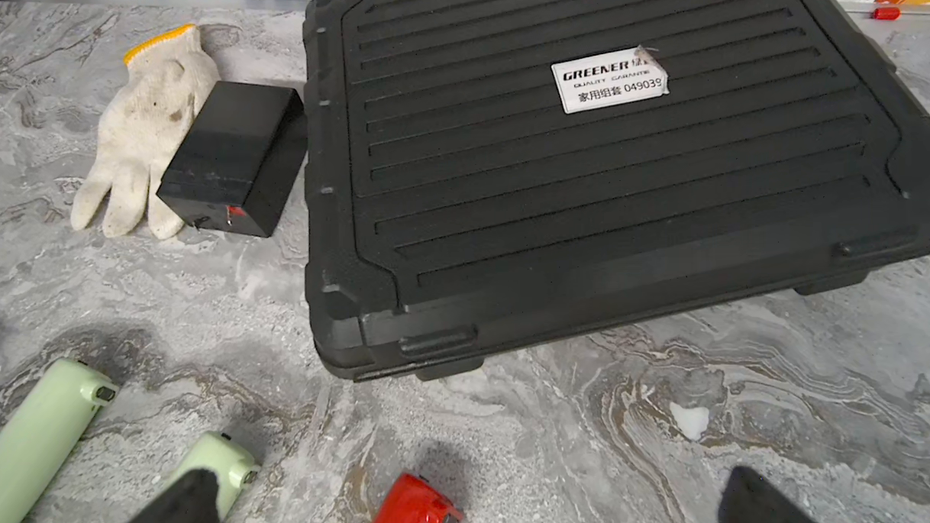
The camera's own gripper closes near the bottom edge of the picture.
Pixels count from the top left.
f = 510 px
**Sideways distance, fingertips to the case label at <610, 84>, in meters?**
Right 0.083 m.

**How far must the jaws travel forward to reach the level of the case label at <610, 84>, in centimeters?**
25.6 cm.

